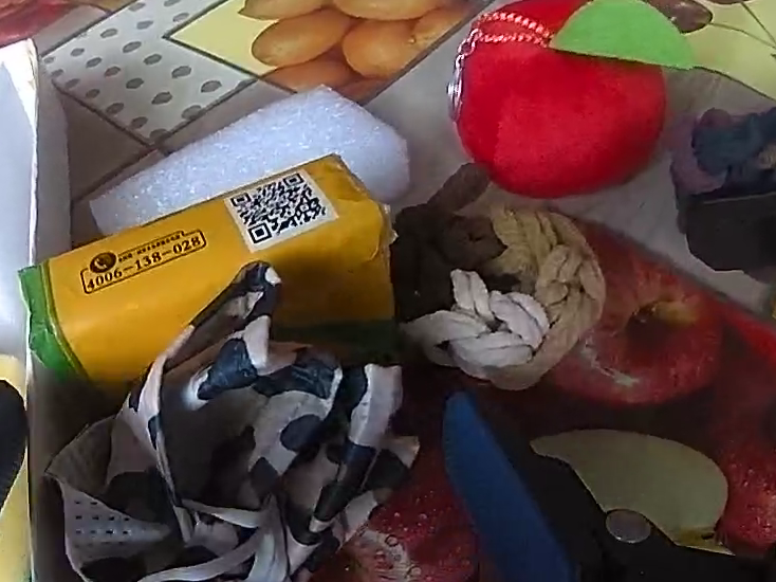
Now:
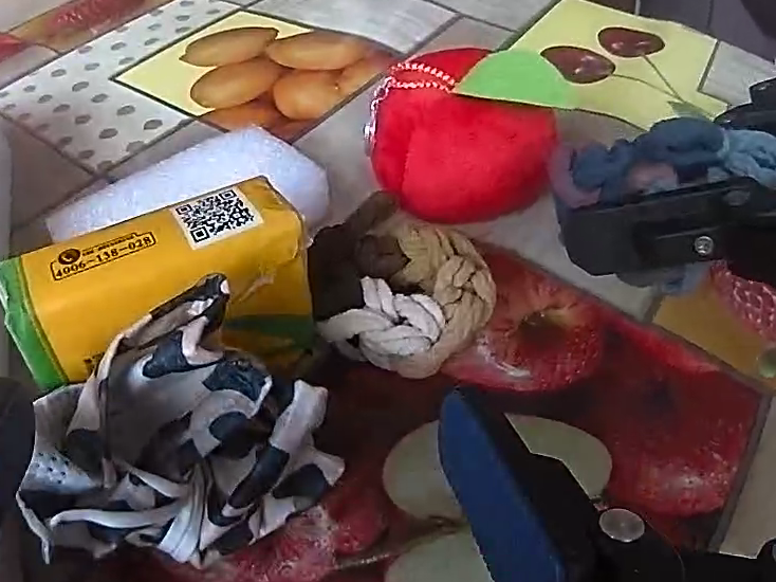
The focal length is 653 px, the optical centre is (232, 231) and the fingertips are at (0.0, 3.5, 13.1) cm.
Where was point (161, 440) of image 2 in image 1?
[224, 466]
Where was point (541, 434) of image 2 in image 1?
[649, 454]
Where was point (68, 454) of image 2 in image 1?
[120, 507]
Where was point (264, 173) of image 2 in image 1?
[336, 148]
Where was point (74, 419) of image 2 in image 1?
[114, 461]
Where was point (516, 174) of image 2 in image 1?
[623, 142]
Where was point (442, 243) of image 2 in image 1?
[544, 229]
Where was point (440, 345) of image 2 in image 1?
[543, 354]
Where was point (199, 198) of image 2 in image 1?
[259, 184]
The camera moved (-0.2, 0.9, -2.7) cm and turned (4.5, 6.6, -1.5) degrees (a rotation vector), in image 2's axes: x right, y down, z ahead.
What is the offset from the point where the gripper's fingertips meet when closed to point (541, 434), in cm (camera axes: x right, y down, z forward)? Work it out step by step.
Same point in image 1: (649, 454)
Lens distortion: too large to triangulate
Depth ≈ 14.8 cm
Right of the camera ≈ 7.9 cm
Down from the camera ≈ 5.2 cm
Offset = (right, down, depth) − fingertips = (7.9, 5.2, 14.8) − (0.0, 3.5, 13.1) = (7.9, 1.7, 1.7) cm
Between the fingers? no
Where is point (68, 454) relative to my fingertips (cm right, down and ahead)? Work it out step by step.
Same point in image 1: (120, 507)
Lens distortion: significant, but it mostly cancels in the depth
Corrected for the turn = (120, 507) rotated by (-4.5, -6.6, 1.5) degrees = (26, 574)
Parallax in y = 574 − 454 = 120 px
Pixels from centre = 574 − 231 = 343 px
Depth = (focal length × move down − pixels from centre × move ahead) ÷ parallax = (653 × 0.9 − 343 × (-2.7)) ÷ 120 = (587.7 − (-926.1)) ÷ 120 = 1513.8 ÷ 120 = 12.6 cm
Right of the camera ≈ -3.4 cm
Down from the camera ≈ 4.6 cm
Offset = (right, down, depth) − fingertips = (-3.4, 4.6, 12.6) − (0.0, 3.5, 13.1) = (-3.4, 1.1, -0.5) cm
Between the fingers? maybe
